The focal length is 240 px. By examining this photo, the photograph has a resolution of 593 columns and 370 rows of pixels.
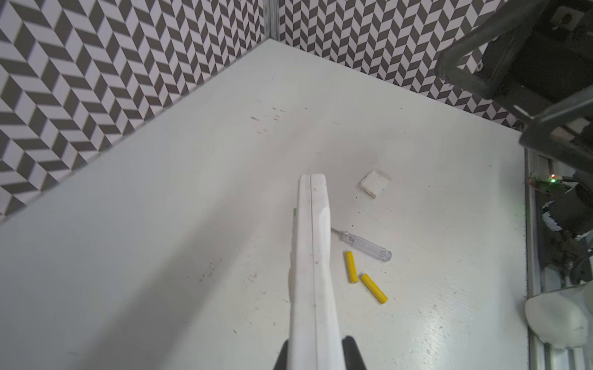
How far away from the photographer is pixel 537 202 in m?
0.436

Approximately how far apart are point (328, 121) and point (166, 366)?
19.72 inches

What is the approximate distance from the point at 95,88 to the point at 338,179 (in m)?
0.465

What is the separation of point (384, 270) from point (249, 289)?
0.655 feet

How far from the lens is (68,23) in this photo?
1.400 ft

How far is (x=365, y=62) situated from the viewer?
737 millimetres

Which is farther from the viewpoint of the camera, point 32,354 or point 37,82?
point 37,82

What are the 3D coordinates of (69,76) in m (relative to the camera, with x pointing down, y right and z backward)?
(-0.163, -0.372, -0.444)

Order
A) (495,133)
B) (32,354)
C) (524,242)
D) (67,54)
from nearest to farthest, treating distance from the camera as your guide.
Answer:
1. (32,354)
2. (524,242)
3. (67,54)
4. (495,133)

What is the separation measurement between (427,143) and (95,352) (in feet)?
2.146

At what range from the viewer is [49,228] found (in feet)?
1.290

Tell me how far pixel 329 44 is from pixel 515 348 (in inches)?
30.45

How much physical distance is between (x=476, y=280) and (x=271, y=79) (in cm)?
61.8

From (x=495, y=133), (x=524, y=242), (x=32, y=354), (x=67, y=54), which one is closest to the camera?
(x=32, y=354)

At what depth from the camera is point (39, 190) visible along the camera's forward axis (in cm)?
43.8

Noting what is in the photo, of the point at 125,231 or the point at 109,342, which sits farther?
the point at 125,231

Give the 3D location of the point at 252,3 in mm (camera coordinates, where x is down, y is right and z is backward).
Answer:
(-454, -115, -718)

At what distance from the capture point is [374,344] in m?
0.283

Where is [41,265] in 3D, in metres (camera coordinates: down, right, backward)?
(0.109, -0.361, -0.355)

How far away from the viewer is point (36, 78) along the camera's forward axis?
1.353ft

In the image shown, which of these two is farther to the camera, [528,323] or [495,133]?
[495,133]

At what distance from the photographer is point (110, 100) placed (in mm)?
499

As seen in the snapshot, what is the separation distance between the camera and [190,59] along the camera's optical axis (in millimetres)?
613
